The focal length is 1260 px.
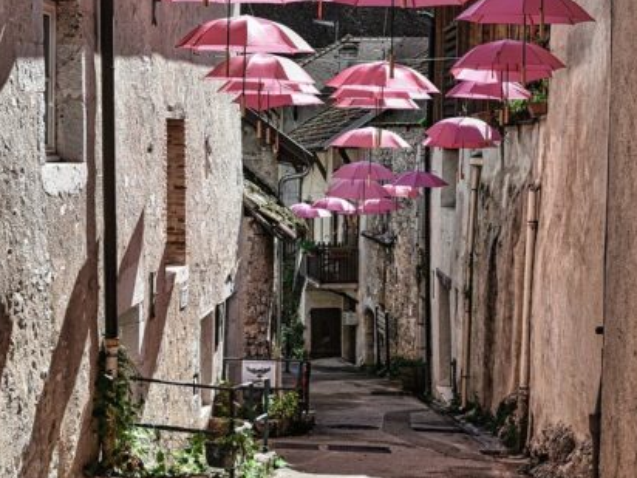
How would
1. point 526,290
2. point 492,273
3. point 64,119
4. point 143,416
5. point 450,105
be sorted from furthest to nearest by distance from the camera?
point 450,105
point 492,273
point 526,290
point 143,416
point 64,119

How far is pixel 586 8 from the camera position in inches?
460

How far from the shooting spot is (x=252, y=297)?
20.1 m

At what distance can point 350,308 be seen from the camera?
43.3 metres

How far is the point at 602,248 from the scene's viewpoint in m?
10.5

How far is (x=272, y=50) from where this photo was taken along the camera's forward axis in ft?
35.1

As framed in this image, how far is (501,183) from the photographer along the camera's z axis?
17927 mm

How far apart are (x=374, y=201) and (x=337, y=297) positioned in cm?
2143

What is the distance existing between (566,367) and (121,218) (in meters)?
4.54

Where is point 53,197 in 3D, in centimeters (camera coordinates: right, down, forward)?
(-176, -28, 845)

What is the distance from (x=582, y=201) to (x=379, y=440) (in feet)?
24.3

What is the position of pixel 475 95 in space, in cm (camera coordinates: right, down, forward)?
(179, -164, 1431)

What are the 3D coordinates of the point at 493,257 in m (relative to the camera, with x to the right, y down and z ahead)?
(2.55, 0.27, 18.27)

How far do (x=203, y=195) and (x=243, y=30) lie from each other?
440cm

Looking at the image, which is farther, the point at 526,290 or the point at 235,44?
the point at 526,290

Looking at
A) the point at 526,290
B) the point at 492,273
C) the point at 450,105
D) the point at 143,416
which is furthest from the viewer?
the point at 450,105

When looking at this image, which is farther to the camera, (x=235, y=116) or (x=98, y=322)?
(x=235, y=116)

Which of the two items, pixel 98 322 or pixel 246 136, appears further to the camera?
pixel 246 136

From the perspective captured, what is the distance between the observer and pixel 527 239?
14968 mm

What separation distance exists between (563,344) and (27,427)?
6047 mm

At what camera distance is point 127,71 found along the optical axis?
10440 millimetres

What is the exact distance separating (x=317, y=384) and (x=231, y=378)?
11.5 m

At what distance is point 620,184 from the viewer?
6.35 meters
